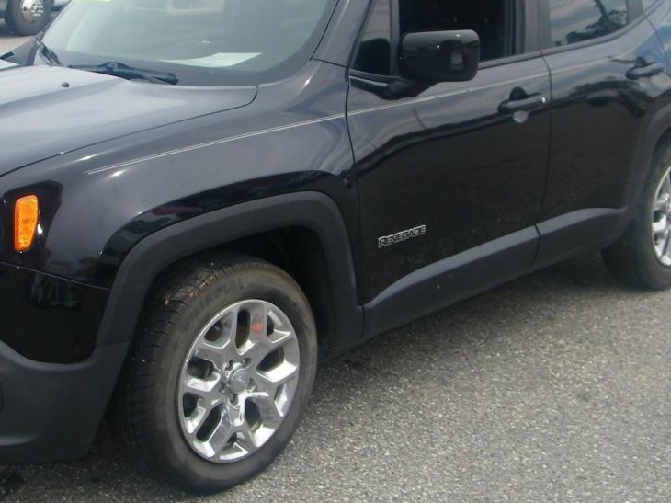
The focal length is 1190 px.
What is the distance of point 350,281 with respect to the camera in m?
3.97

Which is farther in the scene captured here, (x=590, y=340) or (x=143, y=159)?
(x=590, y=340)

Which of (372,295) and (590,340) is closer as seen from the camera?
(372,295)

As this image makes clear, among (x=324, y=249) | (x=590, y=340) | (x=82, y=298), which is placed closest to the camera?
(x=82, y=298)

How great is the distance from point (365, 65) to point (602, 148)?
1451 mm

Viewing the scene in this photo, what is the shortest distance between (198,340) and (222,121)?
67 cm

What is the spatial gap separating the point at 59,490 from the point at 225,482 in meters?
0.53

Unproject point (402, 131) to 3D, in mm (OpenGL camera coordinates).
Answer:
(228, 410, -4095)

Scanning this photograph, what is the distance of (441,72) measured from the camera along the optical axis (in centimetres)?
392

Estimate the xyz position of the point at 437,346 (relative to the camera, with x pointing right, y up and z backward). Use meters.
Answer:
(0.43, -0.40, -5.04)

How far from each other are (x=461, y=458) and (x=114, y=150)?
1591 millimetres

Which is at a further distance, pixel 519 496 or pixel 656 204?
pixel 656 204

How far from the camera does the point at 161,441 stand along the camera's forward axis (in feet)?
11.4

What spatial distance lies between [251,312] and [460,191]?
107 centimetres

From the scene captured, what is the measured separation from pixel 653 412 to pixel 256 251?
163 centimetres

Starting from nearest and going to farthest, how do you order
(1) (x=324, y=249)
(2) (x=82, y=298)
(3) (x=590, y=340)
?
1. (2) (x=82, y=298)
2. (1) (x=324, y=249)
3. (3) (x=590, y=340)

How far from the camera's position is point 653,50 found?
5343mm

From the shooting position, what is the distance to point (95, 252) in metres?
3.23

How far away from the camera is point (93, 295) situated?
10.6 ft

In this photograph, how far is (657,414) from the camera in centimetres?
442

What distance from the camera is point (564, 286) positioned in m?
5.88

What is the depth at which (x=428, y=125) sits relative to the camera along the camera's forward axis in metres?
4.20

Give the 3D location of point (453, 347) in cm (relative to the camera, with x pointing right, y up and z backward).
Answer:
(49, -40, -503)
